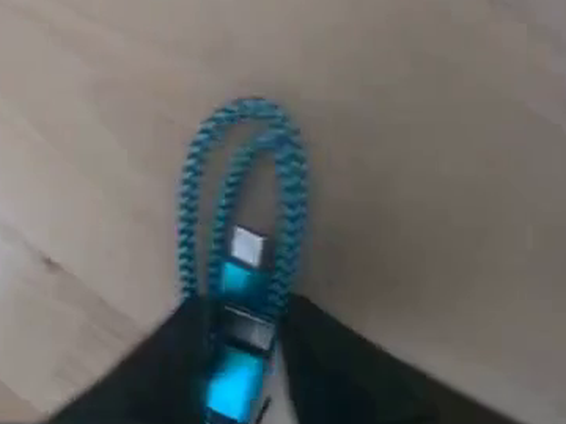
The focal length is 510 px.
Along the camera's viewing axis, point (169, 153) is 3.4 in out.
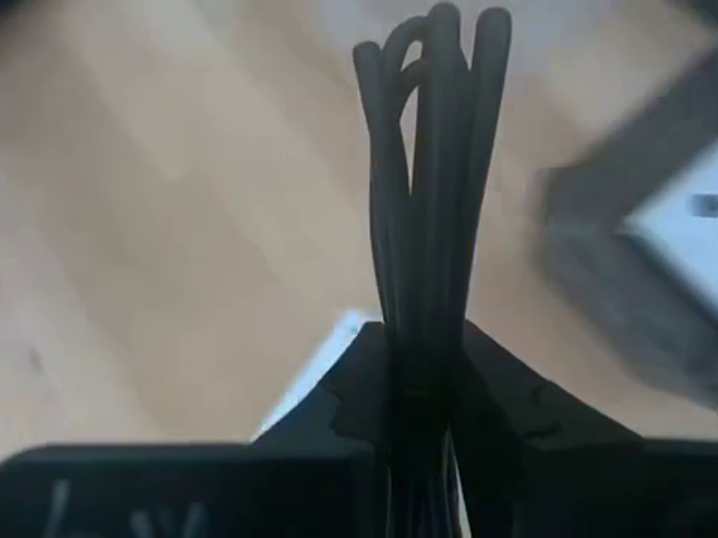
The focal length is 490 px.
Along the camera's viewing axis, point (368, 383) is 2.9 in out.
